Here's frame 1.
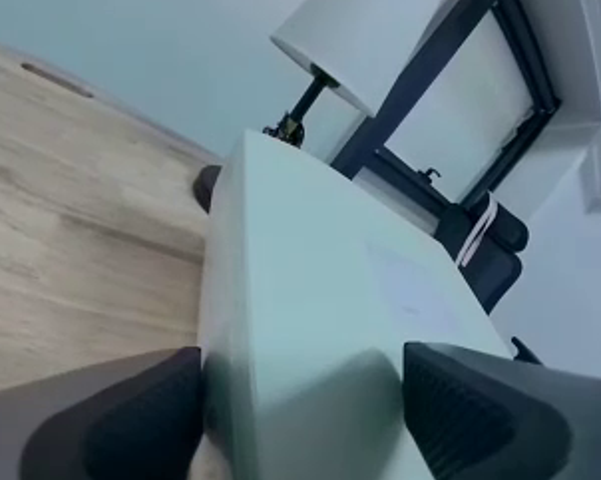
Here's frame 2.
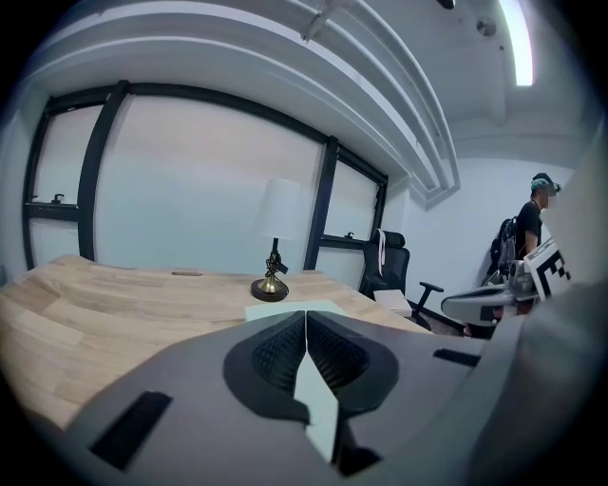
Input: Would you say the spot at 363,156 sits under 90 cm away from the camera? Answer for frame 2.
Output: no
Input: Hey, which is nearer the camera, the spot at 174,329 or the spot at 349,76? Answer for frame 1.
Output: the spot at 174,329
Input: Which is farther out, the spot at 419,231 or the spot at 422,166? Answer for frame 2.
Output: the spot at 419,231
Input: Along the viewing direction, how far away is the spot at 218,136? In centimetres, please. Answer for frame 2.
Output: 68.6 cm
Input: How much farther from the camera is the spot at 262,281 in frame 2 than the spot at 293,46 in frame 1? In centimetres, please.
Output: 24.4 cm
